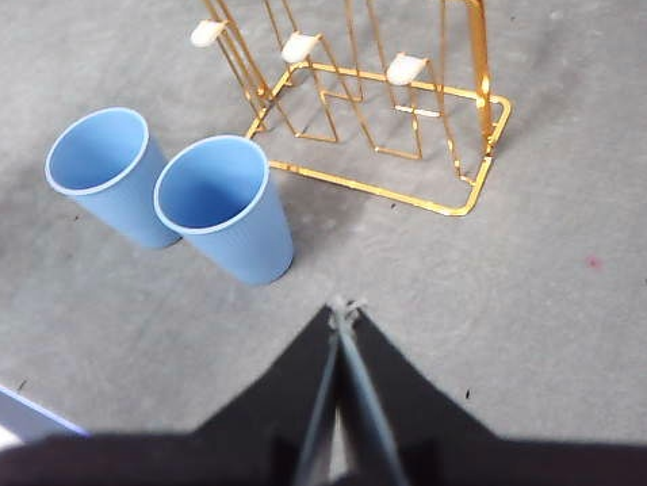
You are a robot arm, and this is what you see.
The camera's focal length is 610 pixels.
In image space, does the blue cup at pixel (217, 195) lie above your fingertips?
Yes.
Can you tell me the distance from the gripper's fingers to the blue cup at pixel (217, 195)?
It measures 35.6 centimetres.
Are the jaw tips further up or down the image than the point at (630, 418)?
In the image, the jaw tips appear further up.
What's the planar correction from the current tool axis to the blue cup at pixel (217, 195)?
The gripper should go 10.0 centimetres to the left and 9.5 centimetres down.
